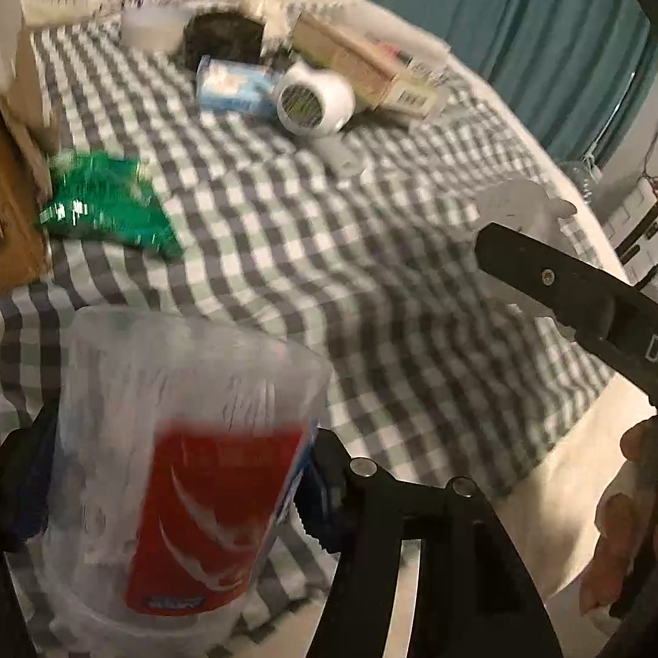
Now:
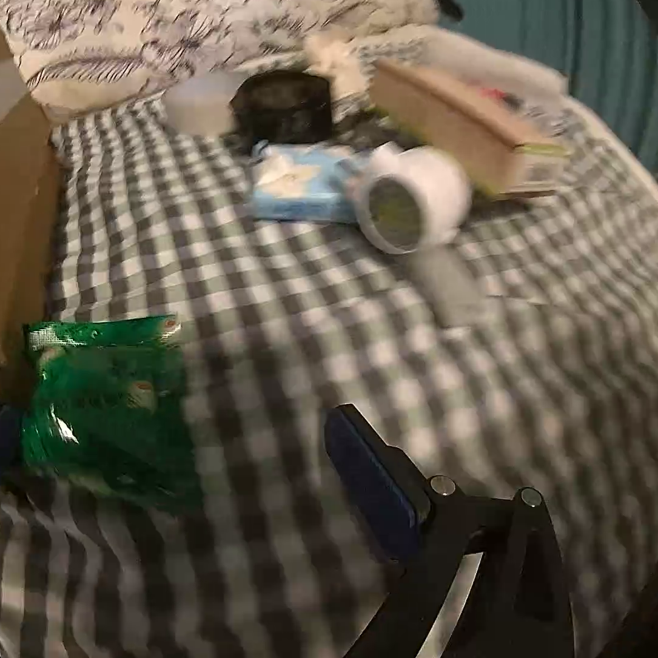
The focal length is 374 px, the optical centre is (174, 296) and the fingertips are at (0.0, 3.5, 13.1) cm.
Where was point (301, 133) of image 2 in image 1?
[234, 57]
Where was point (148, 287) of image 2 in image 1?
[121, 143]
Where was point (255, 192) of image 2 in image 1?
[199, 89]
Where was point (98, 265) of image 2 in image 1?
[75, 132]
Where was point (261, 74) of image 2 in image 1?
[202, 13]
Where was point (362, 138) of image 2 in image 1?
[281, 66]
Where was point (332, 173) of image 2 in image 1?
[258, 82]
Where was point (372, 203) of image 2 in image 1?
[285, 100]
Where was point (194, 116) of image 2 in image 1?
[146, 37]
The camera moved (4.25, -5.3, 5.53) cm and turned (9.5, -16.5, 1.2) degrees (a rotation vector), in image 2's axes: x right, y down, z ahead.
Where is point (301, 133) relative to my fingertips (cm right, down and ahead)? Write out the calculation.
In image 1: (234, 57)
Lens distortion: too large to triangulate
Estimated depth ≈ 21.2 cm
Right of the camera ≈ 8.0 cm
Down from the camera ≈ -10.4 cm
Offset = (right, down, depth) − fingertips = (8.0, -10.4, 21.2) − (0.0, 3.5, 13.1) = (8.0, -13.9, 8.1) cm
If I closed now, would that point be between the fingertips? no
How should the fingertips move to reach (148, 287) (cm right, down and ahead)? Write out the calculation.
In image 1: (121, 143)
Lens distortion: small
Corrected for the turn = (121, 143) rotated by (-9.5, 16.5, -1.2) degrees = (227, 212)
Parallax in x = 227 − 148 = 79 px
Pixels from centre = 227 − 174 = 53 px
Depth = (focal length × move right − pixels from centre × move ahead) ÷ parallax = (374 × 4.25 − 53 × 5.53) ÷ 79 = (1589.5 − 293.09) ÷ 79 = 1296.41 ÷ 79 = 16.4 cm
Right of the camera = (x − centre x) × depth ÷ focal length = (148 − 174) × 16.4 ÷ 374 = -1.1 cm
Down from the camera = (y − centre y) × depth ÷ focal length = (287 − 296) × 16.4 ÷ 374 = -0.4 cm
Offset = (right, down, depth) − fingertips = (-1.1, -0.4, 16.4) − (0.0, 3.5, 13.1) = (-1.1, -3.9, 3.3) cm
If I closed now, would that point be between the fingertips? no
